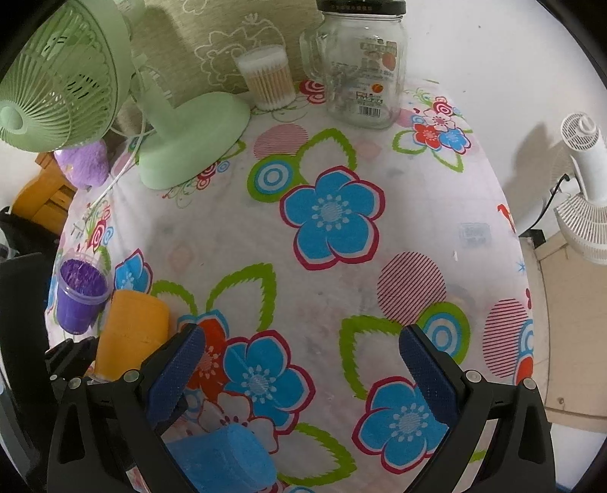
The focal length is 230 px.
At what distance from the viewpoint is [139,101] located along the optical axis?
16.4cm

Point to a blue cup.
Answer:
[224, 459]

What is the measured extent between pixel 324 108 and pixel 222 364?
0.925ft

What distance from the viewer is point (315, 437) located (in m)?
0.132

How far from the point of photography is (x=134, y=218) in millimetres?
235

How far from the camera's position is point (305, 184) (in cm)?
19.9

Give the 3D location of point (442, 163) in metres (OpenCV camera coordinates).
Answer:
(0.137, -0.093, 0.183)

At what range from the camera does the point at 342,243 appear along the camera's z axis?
176mm

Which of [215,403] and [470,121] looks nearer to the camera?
[215,403]

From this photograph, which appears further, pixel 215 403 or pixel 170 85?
pixel 170 85

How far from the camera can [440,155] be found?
0.186 m

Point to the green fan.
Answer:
(68, 87)

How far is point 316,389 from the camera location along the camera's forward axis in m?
0.145

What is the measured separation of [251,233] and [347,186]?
0.091m

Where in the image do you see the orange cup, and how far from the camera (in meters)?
[133, 334], 0.133 meters

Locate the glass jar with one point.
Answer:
[364, 64]

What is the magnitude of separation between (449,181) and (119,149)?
537mm

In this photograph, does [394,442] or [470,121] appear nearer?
[394,442]

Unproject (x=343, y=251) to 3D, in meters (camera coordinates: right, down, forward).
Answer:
(0.031, -0.006, 0.174)

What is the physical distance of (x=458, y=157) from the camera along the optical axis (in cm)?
18.2

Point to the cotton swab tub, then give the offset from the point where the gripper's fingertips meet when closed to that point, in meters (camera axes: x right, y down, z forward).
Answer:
[267, 77], offset (-0.040, -0.242, 0.074)
